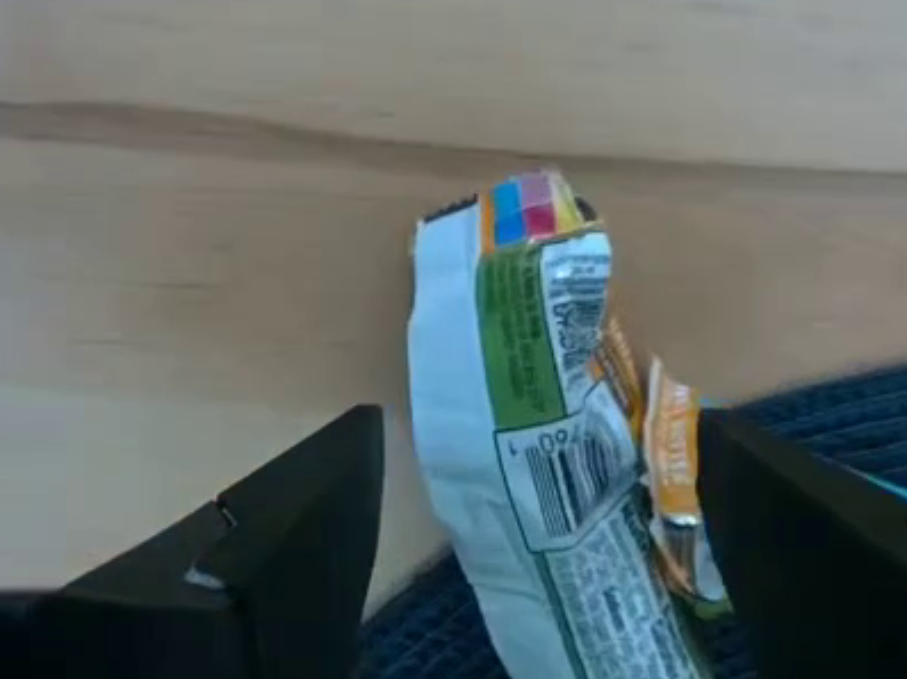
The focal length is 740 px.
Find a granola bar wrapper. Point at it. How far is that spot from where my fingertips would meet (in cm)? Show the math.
Where the fingertips would meet: at (542, 439), depth ≈ 11.0 cm
Granola bar wrapper: at (536, 440), depth ≈ 10.8 cm
Ahead = object depth − fingertip depth = 10.8 − 11.0 = -0.2 cm
Right of the fingertips ≈ -0.1 cm
Down from the fingertips ≈ 0.0 cm
Total distance = √(ahead² + right² + down²) = √((-0.2)² + (-0.1)² + 0.0²) = 0.2 cm
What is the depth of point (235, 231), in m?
0.128
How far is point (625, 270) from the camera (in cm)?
13.4
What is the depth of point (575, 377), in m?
0.108
